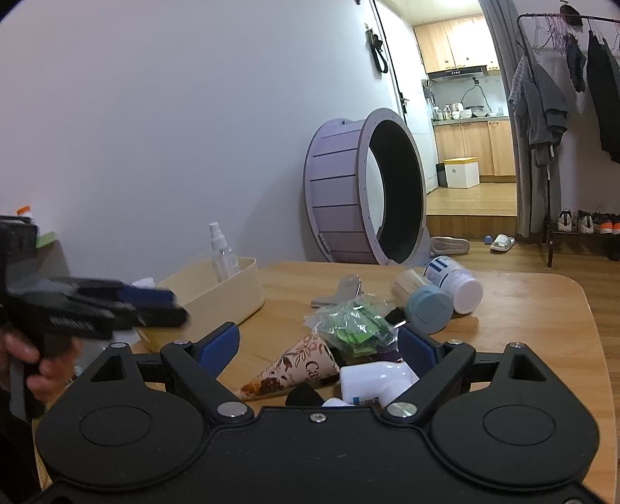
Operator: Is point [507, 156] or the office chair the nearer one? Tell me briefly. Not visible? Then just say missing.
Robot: missing
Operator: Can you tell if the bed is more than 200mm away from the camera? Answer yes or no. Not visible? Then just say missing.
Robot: missing
Operator: Where in the image can you see the spray bottle? Not visible? Then just say missing.
Robot: [223, 252]
Operator: Depth ordering question: point [149, 141] in front of point [479, 88] relative to the camera? Answer yes or no.
Robot: yes
